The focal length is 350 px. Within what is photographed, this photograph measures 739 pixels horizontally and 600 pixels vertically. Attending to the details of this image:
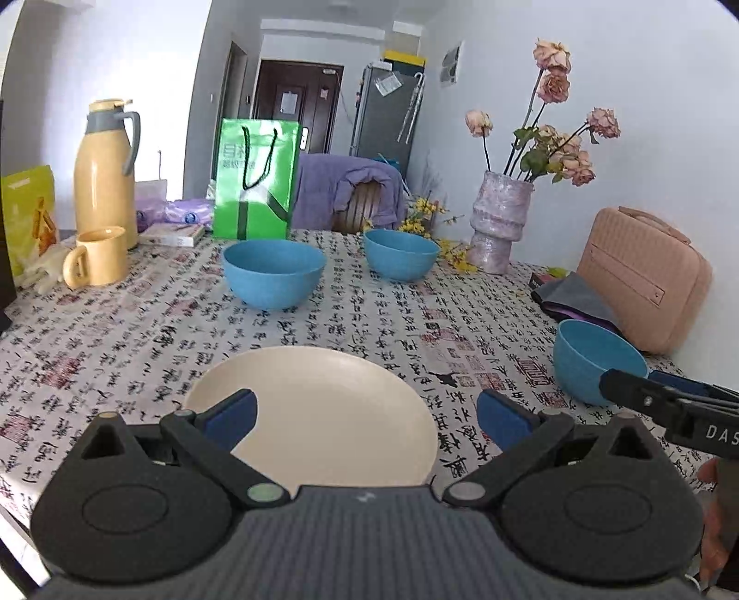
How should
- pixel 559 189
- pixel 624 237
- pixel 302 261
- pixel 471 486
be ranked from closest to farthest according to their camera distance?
1. pixel 471 486
2. pixel 302 261
3. pixel 624 237
4. pixel 559 189

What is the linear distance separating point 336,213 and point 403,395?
1166mm

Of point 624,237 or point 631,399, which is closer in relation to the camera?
point 631,399

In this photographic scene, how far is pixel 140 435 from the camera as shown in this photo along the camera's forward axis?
78 millimetres

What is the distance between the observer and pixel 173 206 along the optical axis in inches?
28.00

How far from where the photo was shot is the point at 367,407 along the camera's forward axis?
12.48 inches

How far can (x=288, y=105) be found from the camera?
13.877ft

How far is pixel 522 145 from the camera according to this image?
0.598 metres

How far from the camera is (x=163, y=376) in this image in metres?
0.310

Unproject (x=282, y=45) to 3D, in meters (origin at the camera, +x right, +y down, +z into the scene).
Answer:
(-1.217, -3.719, 3.737)

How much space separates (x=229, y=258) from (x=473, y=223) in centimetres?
57.3

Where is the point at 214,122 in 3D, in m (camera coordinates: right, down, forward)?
(-1.591, -1.909, 2.937)

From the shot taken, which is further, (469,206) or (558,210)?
(469,206)

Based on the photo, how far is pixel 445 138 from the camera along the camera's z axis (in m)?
2.183

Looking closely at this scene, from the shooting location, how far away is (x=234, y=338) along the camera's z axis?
1.307ft

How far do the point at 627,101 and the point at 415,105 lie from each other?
101.79 inches

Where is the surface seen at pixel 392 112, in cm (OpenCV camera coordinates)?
(23.0, -183.3, 288.1)

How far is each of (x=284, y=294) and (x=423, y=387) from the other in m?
0.207

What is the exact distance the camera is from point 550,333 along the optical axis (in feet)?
1.832

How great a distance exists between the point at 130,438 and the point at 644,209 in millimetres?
990

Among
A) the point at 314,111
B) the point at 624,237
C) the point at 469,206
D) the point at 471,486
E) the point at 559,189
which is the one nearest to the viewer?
the point at 471,486

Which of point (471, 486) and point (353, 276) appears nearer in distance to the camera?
point (471, 486)

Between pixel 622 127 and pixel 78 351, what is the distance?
4.146 feet
